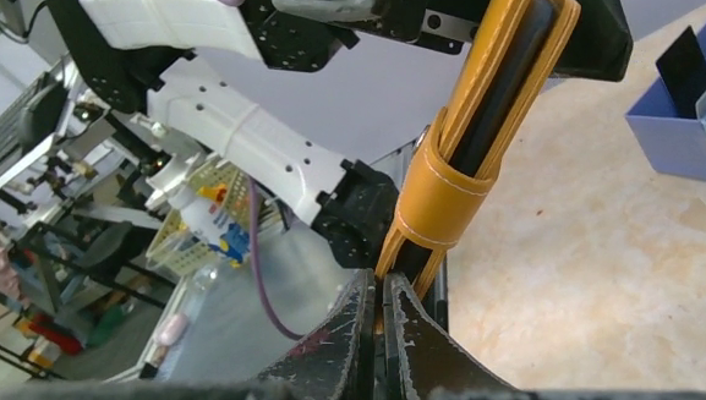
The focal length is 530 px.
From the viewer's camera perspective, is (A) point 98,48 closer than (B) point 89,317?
Yes

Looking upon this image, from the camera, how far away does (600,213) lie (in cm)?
48.9

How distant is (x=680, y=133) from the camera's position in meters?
0.410

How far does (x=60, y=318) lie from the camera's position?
3.683 metres

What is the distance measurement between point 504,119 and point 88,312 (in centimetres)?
415.8

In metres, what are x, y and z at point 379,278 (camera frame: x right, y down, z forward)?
(0.007, 0.020, 0.136)

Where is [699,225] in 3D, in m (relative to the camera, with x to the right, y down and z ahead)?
(0.283, 0.021, 0.407)

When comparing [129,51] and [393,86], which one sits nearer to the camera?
[129,51]

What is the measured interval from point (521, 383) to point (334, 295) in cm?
31.1

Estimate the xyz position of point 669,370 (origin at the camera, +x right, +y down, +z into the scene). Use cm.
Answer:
(21.9, 11.8, 34.5)

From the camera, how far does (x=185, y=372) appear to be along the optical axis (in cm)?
78.2

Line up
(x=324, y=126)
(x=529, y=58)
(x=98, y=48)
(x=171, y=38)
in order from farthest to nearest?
1. (x=324, y=126)
2. (x=98, y=48)
3. (x=171, y=38)
4. (x=529, y=58)

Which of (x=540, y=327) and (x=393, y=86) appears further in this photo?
(x=393, y=86)

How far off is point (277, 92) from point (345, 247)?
1.250 ft

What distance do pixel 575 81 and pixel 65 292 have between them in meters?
3.816

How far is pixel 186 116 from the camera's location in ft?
1.680

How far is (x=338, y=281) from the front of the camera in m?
0.697

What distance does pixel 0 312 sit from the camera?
379.3cm

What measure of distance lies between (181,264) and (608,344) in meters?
0.808

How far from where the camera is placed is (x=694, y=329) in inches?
13.90

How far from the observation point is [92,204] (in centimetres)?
313.1

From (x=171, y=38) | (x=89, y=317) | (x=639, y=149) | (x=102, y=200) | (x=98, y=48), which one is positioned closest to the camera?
(x=171, y=38)

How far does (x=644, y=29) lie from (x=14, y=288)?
11.871 feet
